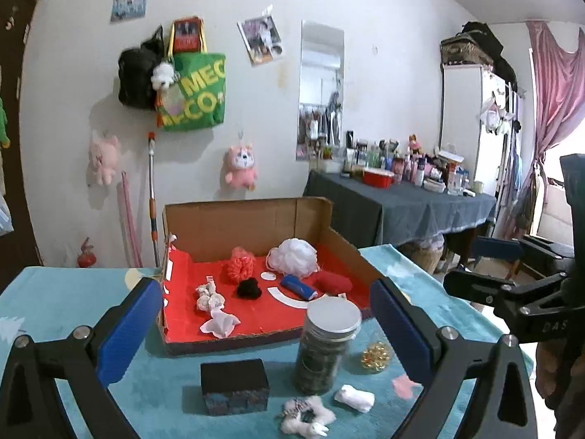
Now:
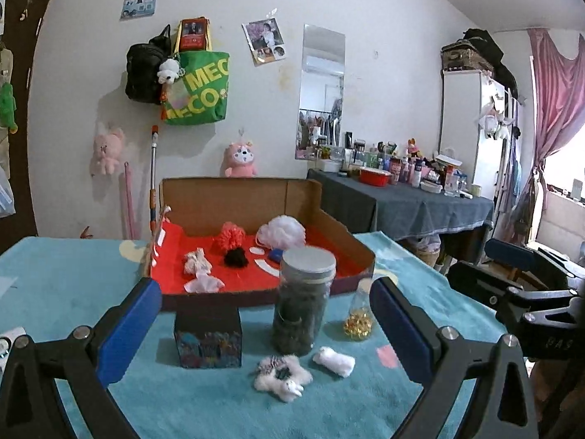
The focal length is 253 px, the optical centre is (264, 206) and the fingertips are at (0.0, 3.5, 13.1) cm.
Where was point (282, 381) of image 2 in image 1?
[308, 424]
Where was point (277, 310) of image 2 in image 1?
[300, 359]
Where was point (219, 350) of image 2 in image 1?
[246, 402]
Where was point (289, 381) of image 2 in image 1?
[314, 424]
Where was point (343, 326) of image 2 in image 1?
[361, 359]
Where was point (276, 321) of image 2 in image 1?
[299, 366]
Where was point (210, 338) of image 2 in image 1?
[238, 395]
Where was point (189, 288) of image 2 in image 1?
[205, 329]
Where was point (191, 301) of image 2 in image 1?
[209, 346]
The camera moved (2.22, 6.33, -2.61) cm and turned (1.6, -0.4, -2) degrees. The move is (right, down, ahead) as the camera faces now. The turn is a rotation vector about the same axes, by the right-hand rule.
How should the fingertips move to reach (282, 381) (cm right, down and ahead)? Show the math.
Match in image 1: (308, 424)
Lens distortion: too large to triangulate
Depth ≈ 21.5 cm
Right of the camera ≈ 1.8 cm
Down from the camera ≈ 18.0 cm
From the fingertips = (right, down, depth) − fingertips = (1.8, 18.0, 21.5) − (0.0, 3.5, 13.1) = (1.8, 14.5, 8.4) cm
Between the fingers? no
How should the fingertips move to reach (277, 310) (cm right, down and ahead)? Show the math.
Match in image 1: (300, 359)
Lens distortion: too large to triangulate
Depth ≈ 26.4 cm
Right of the camera ≈ 1.4 cm
Down from the camera ≈ 11.4 cm
From the fingertips = (right, down, depth) − fingertips = (1.4, 11.4, 26.4) − (0.0, 3.5, 13.1) = (1.4, 7.9, 13.3) cm
Between the fingers? no
